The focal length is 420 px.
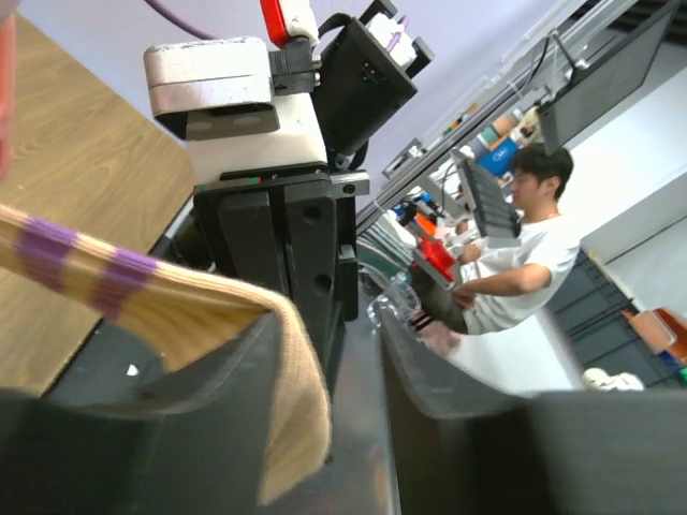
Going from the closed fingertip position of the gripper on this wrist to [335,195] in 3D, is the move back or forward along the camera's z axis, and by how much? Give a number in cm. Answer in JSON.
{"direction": "forward", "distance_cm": 5.0}

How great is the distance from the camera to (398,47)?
1.472 feet

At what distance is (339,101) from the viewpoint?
0.239 metres

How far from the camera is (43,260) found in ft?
0.411

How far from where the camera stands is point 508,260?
5.376 feet

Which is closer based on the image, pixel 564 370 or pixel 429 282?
pixel 429 282

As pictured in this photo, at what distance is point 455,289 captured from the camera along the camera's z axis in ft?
5.434

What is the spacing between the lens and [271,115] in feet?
0.558

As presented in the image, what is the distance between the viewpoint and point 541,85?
2.394 ft

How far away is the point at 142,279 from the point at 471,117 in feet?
2.532

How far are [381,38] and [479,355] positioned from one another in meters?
2.546

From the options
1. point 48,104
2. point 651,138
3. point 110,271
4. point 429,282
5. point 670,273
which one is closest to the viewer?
point 110,271

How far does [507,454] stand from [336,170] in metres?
0.246

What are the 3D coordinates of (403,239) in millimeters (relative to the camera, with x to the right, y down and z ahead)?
(159, -64, 1183)

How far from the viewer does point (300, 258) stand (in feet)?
0.619

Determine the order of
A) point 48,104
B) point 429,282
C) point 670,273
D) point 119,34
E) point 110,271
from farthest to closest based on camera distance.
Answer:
1. point 670,273
2. point 429,282
3. point 119,34
4. point 48,104
5. point 110,271

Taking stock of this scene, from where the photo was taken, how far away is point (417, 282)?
1.633 m

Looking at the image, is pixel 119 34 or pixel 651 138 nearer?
pixel 119 34

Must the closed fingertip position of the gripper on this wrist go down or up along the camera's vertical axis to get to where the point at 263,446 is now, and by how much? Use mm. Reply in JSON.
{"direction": "down", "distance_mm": 30}

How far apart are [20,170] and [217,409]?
591 millimetres

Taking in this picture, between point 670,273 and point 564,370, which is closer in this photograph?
point 564,370

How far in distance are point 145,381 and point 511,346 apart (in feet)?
8.066

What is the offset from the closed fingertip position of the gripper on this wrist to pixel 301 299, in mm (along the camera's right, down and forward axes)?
(-14, -2, 44)

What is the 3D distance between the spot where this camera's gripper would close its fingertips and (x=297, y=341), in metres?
0.014

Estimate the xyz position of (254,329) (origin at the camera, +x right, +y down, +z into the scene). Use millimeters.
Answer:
(-26, 19, 119)

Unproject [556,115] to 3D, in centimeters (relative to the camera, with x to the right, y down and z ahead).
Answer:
(34.1, -23.9, 67.5)

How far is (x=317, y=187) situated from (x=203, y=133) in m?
0.053
